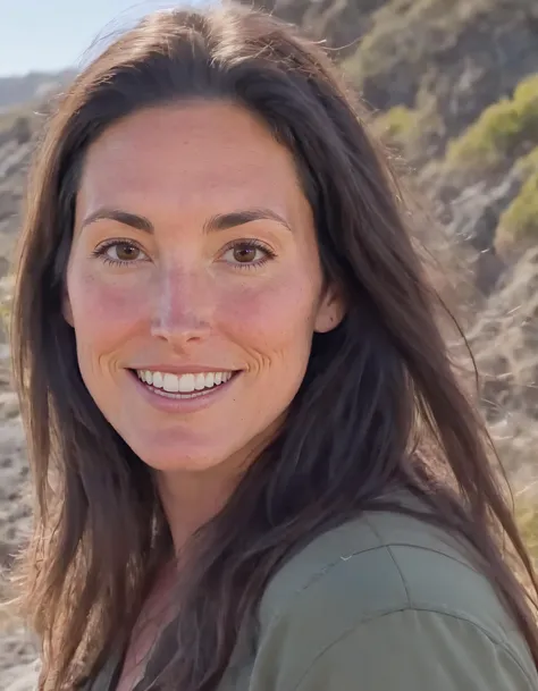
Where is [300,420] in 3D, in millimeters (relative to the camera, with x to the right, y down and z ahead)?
(50, 120, 1475)

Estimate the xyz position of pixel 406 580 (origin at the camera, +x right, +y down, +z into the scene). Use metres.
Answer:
(0.15, 0.26, 1.02)

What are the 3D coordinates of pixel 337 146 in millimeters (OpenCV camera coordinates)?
(108, -313, 1453)

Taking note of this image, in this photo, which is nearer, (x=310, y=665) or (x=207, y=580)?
(x=310, y=665)

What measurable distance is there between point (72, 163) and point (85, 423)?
52cm

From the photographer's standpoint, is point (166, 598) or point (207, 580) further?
point (166, 598)

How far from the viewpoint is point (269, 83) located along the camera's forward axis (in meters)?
1.43

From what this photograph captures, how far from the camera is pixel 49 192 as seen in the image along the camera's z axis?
1.62m

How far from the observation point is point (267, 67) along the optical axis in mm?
1452

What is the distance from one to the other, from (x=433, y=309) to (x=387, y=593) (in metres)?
0.63

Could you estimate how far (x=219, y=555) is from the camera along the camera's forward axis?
1374 millimetres

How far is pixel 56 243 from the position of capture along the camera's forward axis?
5.47ft

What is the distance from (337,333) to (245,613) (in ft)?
1.78

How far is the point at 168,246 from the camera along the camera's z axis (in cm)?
136

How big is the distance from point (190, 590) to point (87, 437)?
0.56 m

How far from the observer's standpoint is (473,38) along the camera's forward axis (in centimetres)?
954

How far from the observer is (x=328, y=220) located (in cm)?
148

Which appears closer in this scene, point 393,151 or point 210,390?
point 210,390

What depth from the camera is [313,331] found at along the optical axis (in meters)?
1.52

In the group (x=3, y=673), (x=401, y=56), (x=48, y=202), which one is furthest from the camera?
(x=401, y=56)

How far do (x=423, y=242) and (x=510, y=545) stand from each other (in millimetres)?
577

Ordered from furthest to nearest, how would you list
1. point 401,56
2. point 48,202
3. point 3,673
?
point 401,56 → point 3,673 → point 48,202

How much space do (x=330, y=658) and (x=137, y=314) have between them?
604 mm
